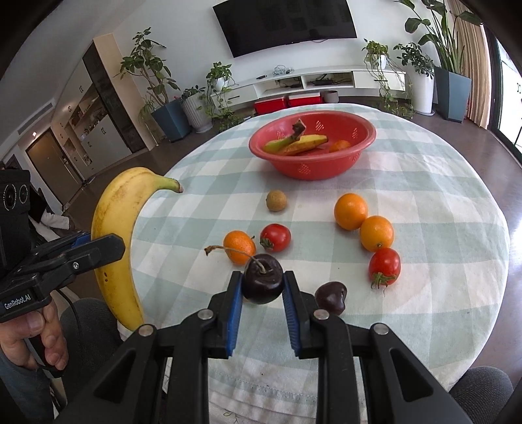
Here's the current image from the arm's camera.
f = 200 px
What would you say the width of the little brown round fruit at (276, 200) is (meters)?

Approximately 0.026 meters.

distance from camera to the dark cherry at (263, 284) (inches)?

Around 4.2 inches.

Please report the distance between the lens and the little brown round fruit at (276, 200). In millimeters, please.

About 238 millimeters from the camera.

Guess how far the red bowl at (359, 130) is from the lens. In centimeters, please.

Its depth is about 25.9 centimeters.

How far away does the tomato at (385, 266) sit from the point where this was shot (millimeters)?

Maybe 138 millimeters.

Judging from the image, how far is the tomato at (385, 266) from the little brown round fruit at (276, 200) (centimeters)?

approx 14.4 centimeters

